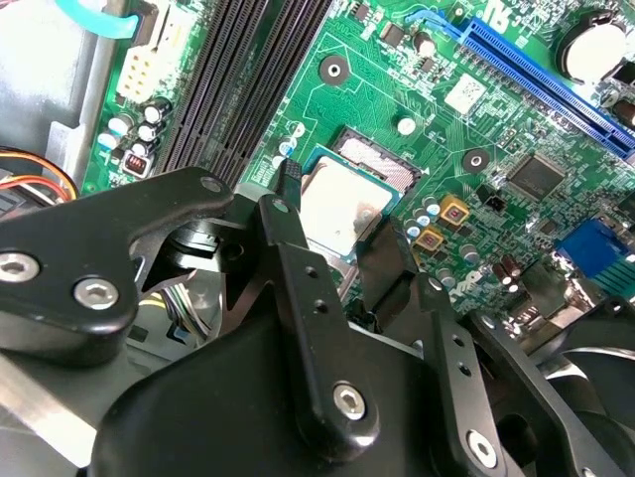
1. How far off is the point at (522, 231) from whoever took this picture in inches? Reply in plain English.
Measured from the camera, the point at (522, 231) is 7.7 in away.
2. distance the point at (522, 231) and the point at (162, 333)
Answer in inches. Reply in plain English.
Measured point to point, the point at (522, 231) and the point at (162, 333) are 9.1 in apart.
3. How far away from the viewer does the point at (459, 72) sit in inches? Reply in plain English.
The camera's distance to the point at (459, 72) comes out to 6.1 in.
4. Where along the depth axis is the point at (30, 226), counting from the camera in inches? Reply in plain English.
Relative to the camera, the point at (30, 226) sits at a depth of 2.6 in.
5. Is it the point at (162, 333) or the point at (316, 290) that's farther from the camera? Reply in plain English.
Of the point at (162, 333) and the point at (316, 290), the more remote from the camera is the point at (162, 333).
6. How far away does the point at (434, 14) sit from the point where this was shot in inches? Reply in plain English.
From the viewpoint of this photo, the point at (434, 14) is 5.2 in away.
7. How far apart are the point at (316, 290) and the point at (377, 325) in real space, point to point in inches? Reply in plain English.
The distance of the point at (316, 290) from the point at (377, 325) is about 2.0 in.
